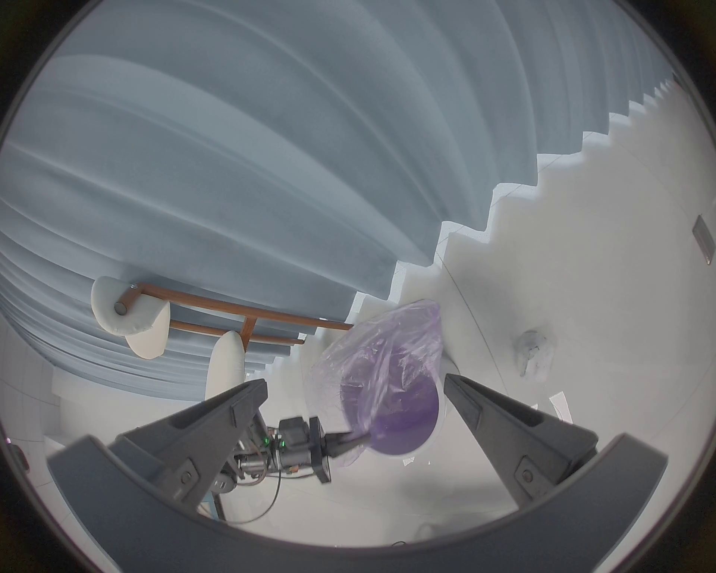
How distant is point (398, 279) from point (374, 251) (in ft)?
0.540

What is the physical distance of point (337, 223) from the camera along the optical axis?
434mm

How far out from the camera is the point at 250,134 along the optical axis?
190 millimetres

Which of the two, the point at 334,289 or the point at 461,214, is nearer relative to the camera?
the point at 461,214

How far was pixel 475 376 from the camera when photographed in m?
0.414

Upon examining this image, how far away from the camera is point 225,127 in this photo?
17.8cm

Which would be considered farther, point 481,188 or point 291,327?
point 291,327

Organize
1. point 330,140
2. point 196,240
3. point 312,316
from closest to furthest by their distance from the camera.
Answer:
1. point 330,140
2. point 196,240
3. point 312,316

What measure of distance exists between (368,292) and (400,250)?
150 millimetres

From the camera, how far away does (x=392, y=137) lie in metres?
0.296

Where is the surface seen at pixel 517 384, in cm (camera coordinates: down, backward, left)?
(22.5, -33.6, -37.5)

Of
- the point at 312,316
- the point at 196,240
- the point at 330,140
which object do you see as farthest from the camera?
the point at 312,316

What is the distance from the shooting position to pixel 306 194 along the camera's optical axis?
33.8 cm

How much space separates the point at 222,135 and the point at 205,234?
0.786 ft

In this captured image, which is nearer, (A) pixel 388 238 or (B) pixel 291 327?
(A) pixel 388 238

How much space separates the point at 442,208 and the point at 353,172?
1.004 ft

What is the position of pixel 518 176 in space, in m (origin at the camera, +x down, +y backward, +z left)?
(-0.288, -0.366, -0.422)

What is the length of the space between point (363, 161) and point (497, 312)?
45.6 centimetres

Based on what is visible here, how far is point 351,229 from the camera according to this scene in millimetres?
463

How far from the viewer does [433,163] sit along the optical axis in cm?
31.4

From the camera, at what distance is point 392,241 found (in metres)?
0.466

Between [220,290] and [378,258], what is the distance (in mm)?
432

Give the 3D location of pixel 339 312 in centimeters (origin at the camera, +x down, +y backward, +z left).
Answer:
(9.2, -69.9, 6.0)
